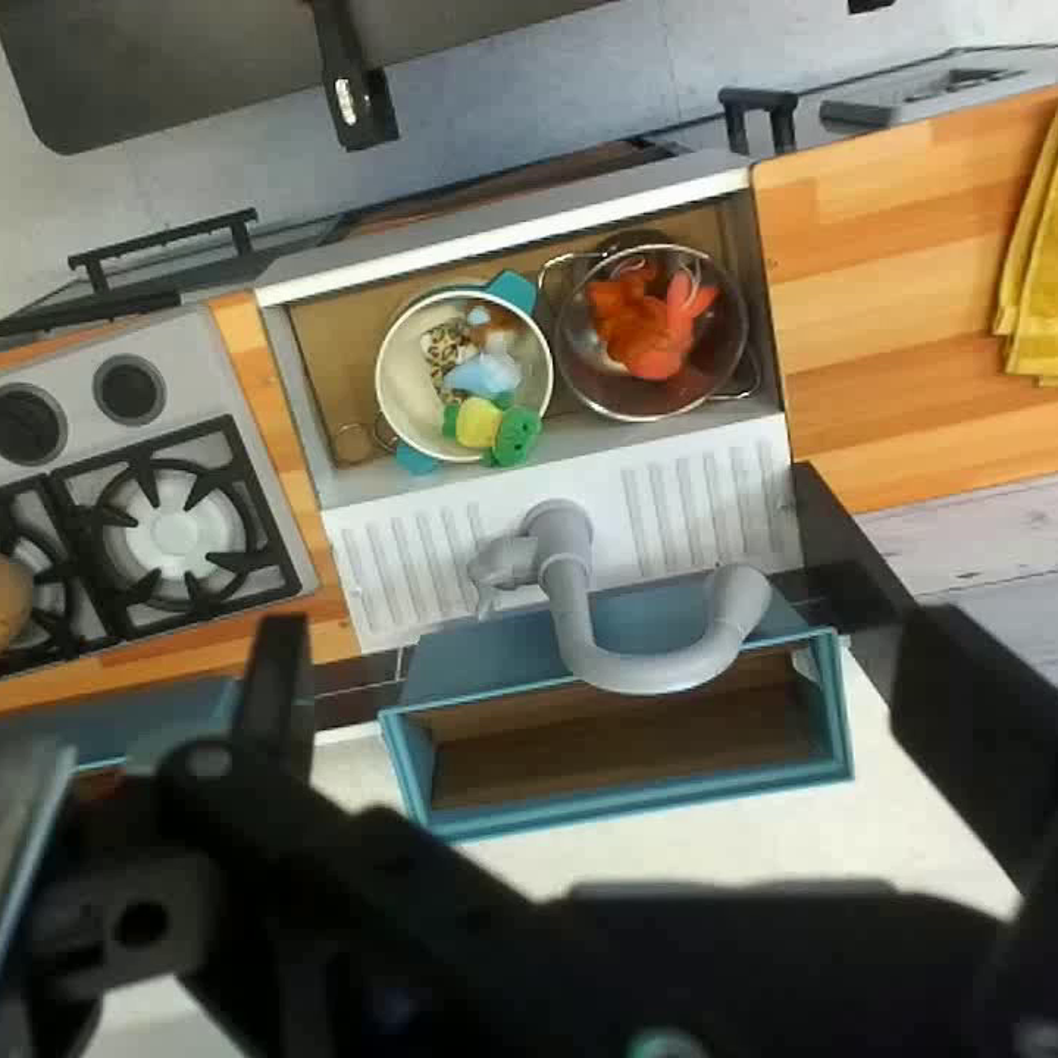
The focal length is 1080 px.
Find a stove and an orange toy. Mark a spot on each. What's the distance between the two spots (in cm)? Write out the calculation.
Stove: at (83, 465), depth ~ 75.7 cm
Orange toy: at (644, 325), depth ~ 75.5 cm
Gap across the image ~ 40.6 cm
Depth gap = 75.7 - 75.5 = 0.2 cm
Distance = sqrt(gap across the image**2 + depth gap**2) = sqrt(40.6**2 + 0.2**2) = 40.6 cm
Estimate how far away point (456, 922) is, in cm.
8.1
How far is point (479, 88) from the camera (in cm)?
119.2
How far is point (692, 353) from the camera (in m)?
0.767
